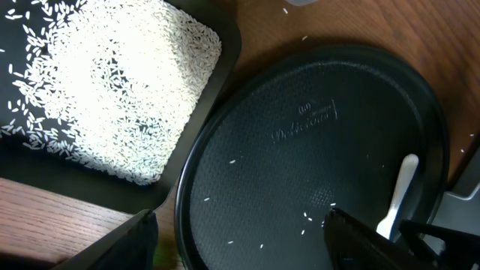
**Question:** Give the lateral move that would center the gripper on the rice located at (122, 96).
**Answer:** Left by 4.2 inches

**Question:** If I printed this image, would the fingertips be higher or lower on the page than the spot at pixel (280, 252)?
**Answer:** Higher

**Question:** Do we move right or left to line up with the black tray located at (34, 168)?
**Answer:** Left

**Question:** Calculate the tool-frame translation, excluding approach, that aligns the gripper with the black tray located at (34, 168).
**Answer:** Left by 6.8 inches / down by 1.6 inches

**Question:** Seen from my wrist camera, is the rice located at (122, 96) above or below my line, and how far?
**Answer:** Up by 0.3 inches

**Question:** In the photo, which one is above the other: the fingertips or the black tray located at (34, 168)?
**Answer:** The black tray located at (34, 168)

